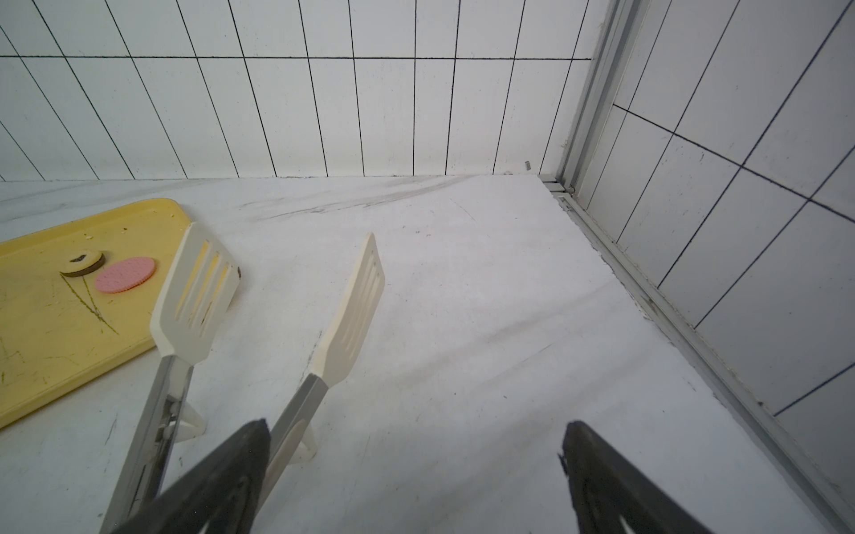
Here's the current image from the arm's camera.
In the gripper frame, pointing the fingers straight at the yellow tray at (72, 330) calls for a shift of 26.4 centimetres left and 5.5 centimetres down.
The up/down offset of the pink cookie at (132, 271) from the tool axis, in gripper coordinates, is 3.8 centimetres down.
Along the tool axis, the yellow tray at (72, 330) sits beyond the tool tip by 11.9 centimetres.
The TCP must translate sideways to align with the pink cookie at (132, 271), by 26.2 centimetres left.
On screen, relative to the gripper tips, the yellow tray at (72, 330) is higher.
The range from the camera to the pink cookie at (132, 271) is 27.4 centimetres.
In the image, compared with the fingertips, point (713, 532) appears lower.
